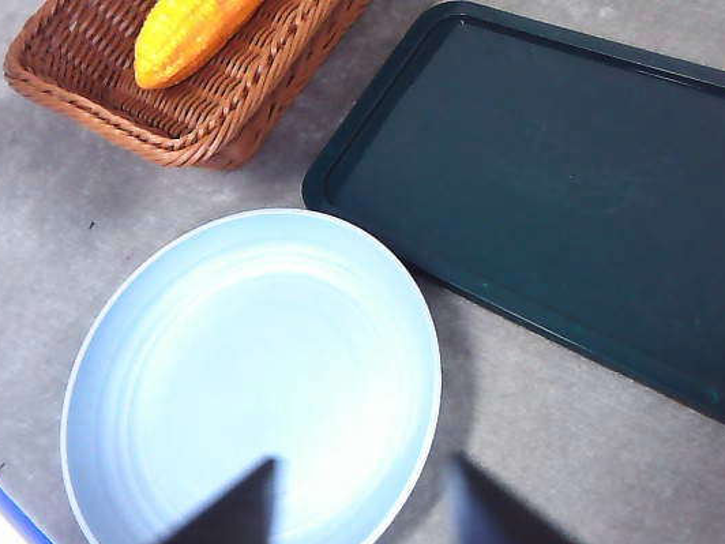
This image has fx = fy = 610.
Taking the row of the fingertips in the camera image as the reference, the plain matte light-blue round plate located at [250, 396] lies above it.
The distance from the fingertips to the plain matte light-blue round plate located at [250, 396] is 8.1 inches.
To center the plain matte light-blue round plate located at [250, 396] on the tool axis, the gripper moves 2.3 inches left and 3.1 inches down.
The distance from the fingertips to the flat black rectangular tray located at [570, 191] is 9.1 inches.
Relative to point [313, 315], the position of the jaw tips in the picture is lower.
